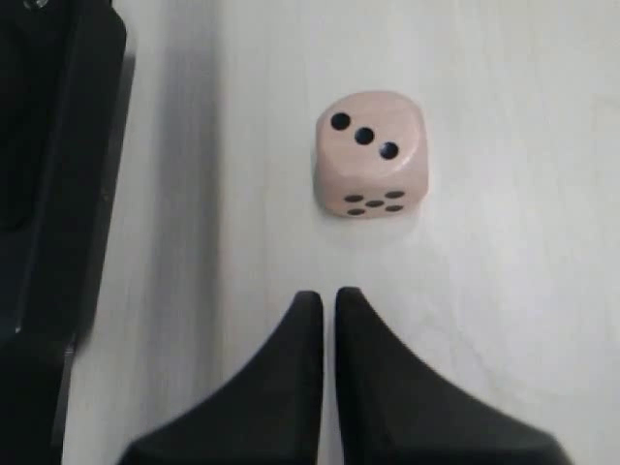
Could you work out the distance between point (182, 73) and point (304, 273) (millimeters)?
About 93 millimeters.
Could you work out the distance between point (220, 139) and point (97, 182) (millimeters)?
About 44 millimeters.
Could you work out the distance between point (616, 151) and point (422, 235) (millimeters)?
About 65 millimeters.
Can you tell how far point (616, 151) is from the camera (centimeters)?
About 14.9 centimeters.
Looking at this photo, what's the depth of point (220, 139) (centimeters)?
About 17.3 centimeters.
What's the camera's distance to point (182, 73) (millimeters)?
About 185 millimeters.
